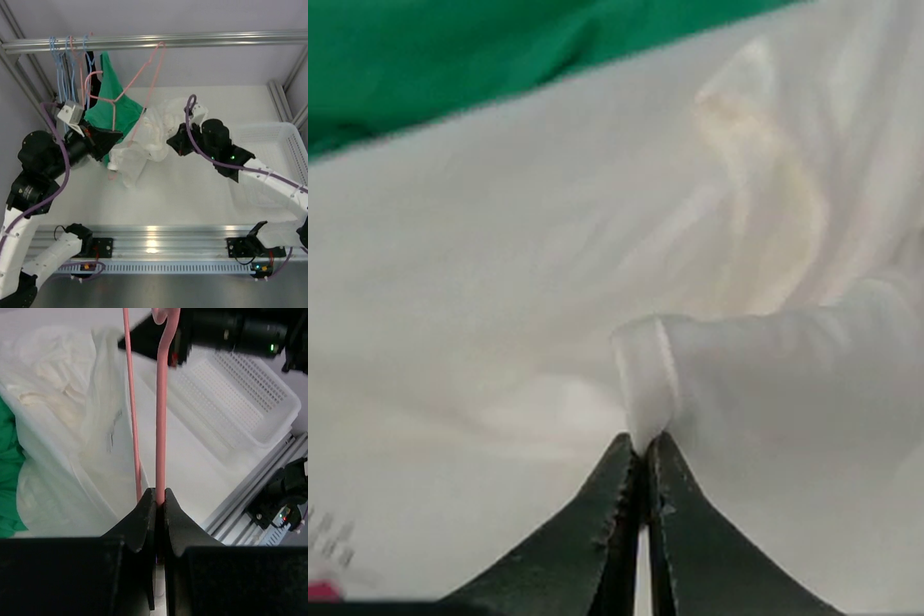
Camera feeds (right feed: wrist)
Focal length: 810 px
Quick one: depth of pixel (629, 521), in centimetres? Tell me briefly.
Maybe 10.6 cm.

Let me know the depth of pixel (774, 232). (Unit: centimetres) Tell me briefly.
It's 33.0 cm away.

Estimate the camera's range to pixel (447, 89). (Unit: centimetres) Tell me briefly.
Its depth is about 41.0 cm.

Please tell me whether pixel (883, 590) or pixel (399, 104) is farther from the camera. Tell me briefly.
It would be pixel (399, 104).

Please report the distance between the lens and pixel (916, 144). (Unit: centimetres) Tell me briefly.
Roughly 33.5 cm.

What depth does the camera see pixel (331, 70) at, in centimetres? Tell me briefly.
The depth is 36.0 cm.

